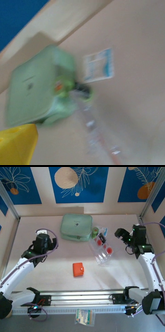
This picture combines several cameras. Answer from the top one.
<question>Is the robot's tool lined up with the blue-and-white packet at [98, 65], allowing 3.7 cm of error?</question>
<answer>no</answer>
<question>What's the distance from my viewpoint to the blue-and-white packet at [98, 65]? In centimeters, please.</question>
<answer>40.1</answer>
